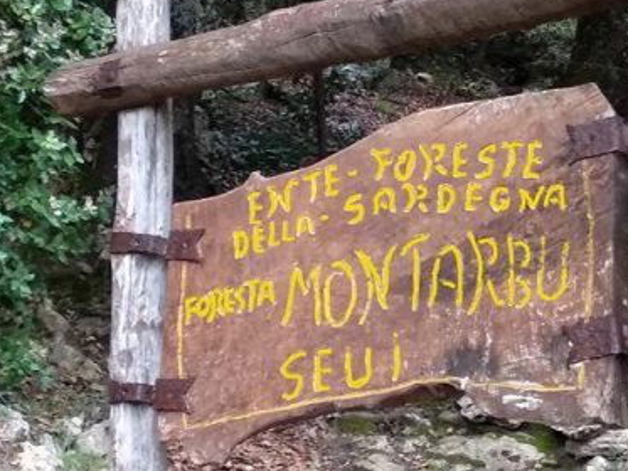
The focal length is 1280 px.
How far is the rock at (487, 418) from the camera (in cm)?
729.3
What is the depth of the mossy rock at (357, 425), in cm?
747.3
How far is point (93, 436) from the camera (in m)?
6.090
